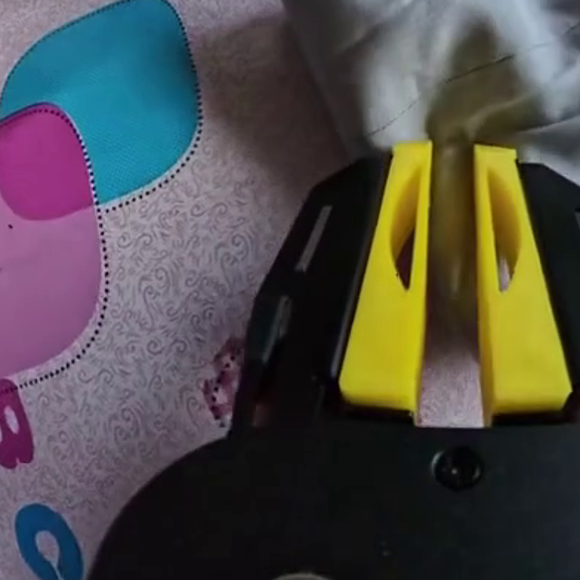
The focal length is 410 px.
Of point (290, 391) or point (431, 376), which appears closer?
point (290, 391)

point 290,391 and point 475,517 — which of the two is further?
point 290,391

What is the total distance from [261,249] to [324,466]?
161 mm

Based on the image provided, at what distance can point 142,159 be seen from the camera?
0.744 feet

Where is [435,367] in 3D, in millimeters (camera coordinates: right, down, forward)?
(66, 39, 193)

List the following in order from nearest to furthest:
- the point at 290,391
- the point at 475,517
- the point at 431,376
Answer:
the point at 475,517 < the point at 290,391 < the point at 431,376

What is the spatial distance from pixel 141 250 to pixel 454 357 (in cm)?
16.3

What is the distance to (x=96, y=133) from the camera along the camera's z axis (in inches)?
9.09

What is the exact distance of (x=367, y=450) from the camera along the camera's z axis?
0.189ft

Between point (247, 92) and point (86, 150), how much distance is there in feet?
0.334

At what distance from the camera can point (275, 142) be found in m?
0.220

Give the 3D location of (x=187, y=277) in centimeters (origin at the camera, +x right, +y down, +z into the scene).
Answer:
(-5.1, -0.4, 21.5)

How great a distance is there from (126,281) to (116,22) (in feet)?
0.560

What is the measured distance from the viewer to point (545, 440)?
0.050 meters

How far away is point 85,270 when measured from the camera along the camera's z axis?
8.73 inches

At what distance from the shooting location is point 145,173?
226 millimetres

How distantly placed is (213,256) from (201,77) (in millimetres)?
107

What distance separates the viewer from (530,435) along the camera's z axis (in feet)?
0.168

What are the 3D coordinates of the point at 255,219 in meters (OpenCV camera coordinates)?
(-0.018, -0.034, 0.215)

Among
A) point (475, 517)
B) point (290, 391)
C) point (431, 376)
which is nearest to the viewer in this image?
point (475, 517)

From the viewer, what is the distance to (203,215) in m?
0.219

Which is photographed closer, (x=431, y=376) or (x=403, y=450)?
(x=403, y=450)

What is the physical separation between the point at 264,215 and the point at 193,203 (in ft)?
0.128
